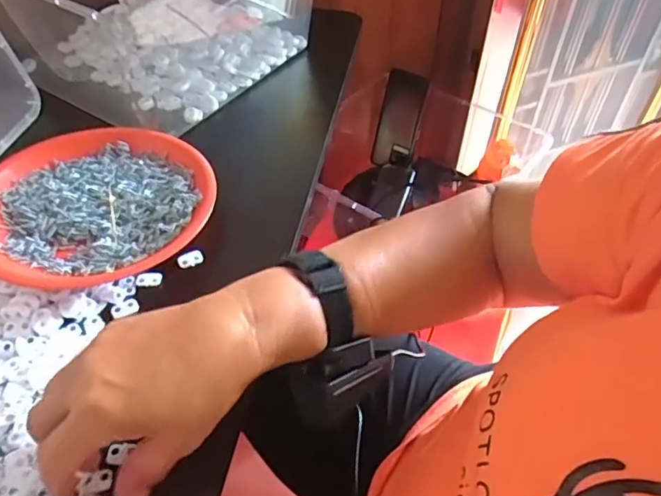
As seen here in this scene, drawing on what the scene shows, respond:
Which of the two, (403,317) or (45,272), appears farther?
(45,272)

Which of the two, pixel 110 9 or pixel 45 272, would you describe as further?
pixel 110 9

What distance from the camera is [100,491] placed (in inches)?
12.75

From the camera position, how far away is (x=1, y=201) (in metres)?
0.457

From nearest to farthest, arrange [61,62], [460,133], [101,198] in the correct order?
1. [101,198]
2. [61,62]
3. [460,133]

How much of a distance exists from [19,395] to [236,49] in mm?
443

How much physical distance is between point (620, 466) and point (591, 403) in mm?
25

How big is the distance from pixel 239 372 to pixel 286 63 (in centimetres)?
44.8

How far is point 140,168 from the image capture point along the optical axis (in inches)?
19.42

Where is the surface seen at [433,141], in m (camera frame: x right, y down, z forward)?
(0.178, -0.184, 0.942)

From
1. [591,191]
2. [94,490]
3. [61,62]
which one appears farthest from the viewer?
[61,62]

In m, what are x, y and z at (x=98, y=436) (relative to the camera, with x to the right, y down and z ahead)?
(-0.117, 0.095, 0.274)

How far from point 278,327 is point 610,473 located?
174 millimetres

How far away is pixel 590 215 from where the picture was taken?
0.274m

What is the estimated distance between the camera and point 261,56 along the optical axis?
629 mm

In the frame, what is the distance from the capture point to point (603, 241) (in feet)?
0.877

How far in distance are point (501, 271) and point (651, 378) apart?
0.565ft

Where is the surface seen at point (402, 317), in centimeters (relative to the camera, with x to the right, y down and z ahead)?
(4.6, 4.5, 35.1)

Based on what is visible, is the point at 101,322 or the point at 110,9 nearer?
the point at 101,322

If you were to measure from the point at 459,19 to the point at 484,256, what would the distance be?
60.3 centimetres

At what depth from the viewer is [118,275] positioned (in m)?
0.406

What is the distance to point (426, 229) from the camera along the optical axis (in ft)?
1.201

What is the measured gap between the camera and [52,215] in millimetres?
451
